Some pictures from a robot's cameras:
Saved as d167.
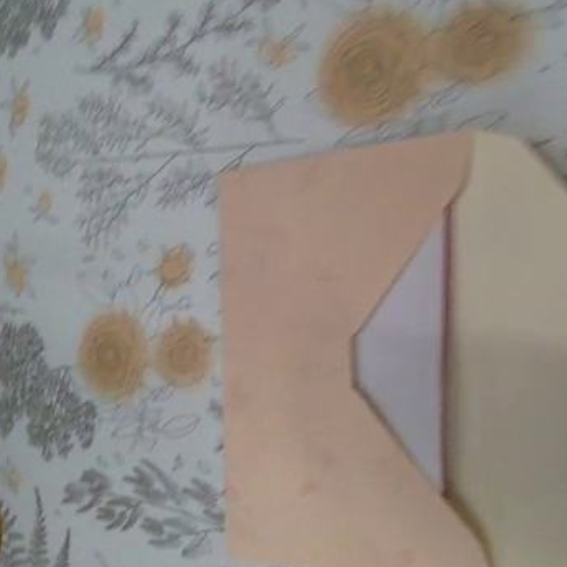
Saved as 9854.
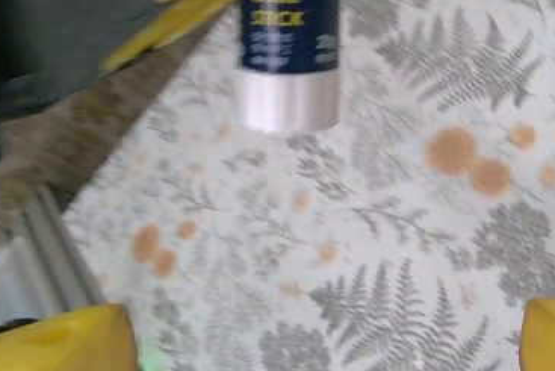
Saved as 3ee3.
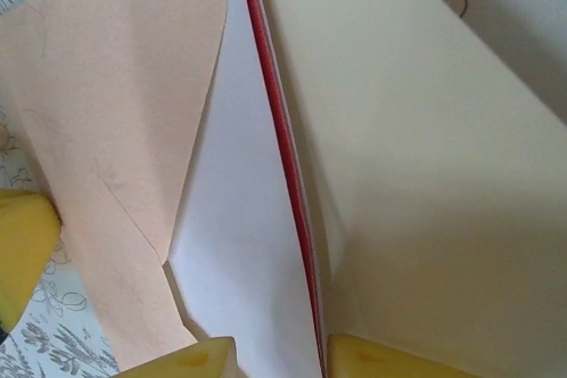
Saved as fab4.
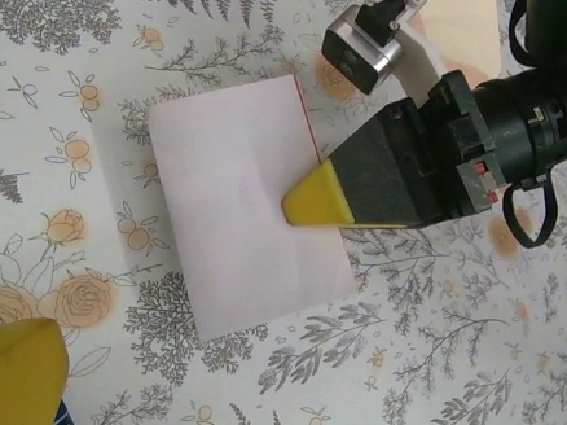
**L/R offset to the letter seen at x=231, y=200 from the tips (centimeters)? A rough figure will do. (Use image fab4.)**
4 centimeters left

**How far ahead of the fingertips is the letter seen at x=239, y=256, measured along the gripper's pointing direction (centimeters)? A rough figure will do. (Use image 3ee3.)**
2 centimeters

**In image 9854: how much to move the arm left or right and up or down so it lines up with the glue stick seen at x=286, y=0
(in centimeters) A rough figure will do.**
1 centimeter left, 4 centimeters up

